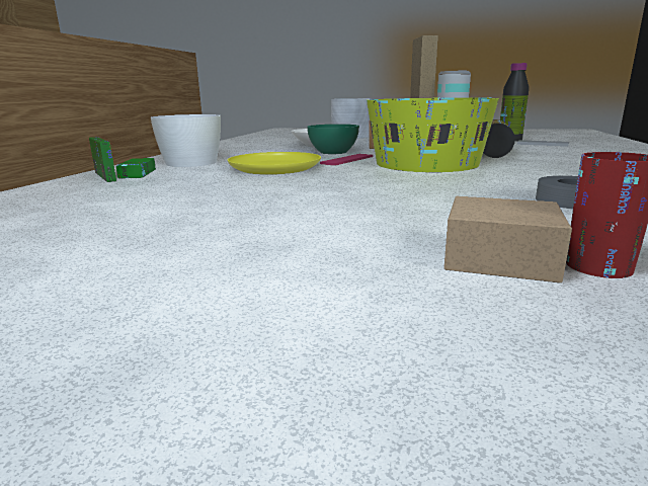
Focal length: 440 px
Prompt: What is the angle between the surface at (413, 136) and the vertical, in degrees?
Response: approx. 11 deg

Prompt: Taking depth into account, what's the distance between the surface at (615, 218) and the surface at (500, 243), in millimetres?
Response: approx. 62 millimetres

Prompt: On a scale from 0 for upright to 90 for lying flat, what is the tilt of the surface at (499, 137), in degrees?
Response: approx. 0 deg

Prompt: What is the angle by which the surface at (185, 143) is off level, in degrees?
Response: approx. 79 deg

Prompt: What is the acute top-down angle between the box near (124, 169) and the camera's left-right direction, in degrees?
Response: approx. 85 deg

